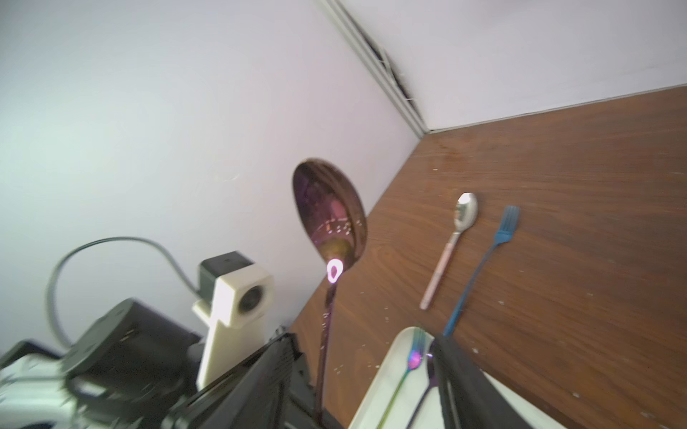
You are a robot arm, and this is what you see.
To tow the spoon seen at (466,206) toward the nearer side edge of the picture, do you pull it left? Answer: No.
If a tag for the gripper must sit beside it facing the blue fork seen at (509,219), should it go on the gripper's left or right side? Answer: Right.
